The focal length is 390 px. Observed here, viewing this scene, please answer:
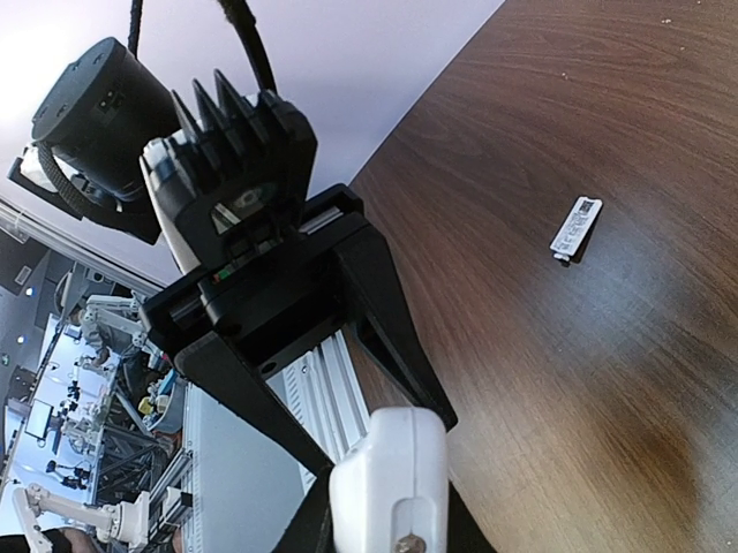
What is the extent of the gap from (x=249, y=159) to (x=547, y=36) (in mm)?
524

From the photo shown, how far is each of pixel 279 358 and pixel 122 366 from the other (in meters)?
3.791

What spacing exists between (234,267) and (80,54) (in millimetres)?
650

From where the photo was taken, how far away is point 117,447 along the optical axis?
8.970 ft

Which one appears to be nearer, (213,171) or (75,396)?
(213,171)

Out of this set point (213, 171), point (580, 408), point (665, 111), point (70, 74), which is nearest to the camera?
point (213, 171)

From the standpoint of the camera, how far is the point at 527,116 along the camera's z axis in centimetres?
39.0

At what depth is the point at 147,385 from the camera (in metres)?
3.008

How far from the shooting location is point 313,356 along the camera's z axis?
51.1 centimetres

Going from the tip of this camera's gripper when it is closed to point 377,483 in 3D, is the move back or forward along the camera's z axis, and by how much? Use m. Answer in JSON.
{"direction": "back", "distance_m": 0.036}

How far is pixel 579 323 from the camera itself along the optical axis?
255 mm

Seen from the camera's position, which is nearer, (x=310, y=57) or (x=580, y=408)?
(x=580, y=408)

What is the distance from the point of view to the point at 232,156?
0.070 metres

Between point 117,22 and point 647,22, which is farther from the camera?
point 117,22

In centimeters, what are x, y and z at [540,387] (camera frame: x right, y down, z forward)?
(12.0, 8.2, 25.9)

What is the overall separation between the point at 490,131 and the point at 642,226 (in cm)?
23.9

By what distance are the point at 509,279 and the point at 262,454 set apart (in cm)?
41.0

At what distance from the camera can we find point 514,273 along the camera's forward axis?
322 mm

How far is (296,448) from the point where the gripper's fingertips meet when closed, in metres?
0.040

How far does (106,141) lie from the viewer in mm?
125

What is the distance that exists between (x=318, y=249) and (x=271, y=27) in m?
0.562

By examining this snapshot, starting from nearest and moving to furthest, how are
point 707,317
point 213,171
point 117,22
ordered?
point 213,171, point 707,317, point 117,22

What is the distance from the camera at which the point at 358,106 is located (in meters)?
0.629

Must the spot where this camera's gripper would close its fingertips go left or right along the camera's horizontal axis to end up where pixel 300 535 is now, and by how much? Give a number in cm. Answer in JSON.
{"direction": "left", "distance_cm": 1.7}

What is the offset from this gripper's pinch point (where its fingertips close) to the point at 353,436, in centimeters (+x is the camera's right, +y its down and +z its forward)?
(-2.4, 11.4, 29.1)

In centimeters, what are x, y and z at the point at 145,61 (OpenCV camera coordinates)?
(-37.3, -34.7, 49.7)

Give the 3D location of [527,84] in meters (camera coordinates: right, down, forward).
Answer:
(0.186, -0.231, 0.413)
